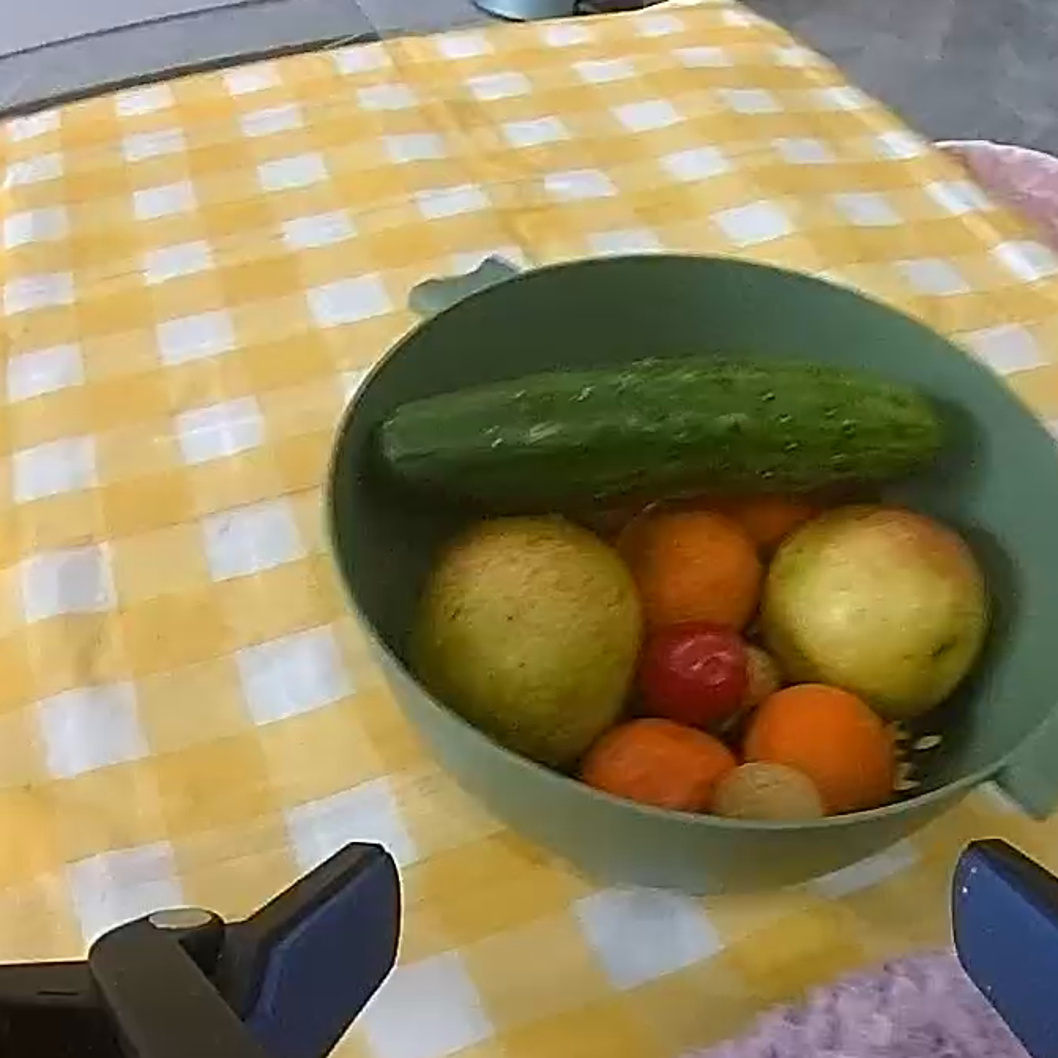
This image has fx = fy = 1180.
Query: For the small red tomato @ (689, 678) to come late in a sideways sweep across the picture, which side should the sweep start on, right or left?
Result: Left.
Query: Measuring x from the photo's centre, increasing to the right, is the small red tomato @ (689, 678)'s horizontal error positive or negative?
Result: Positive.
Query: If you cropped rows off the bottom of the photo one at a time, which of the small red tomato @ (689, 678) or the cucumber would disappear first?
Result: The small red tomato.
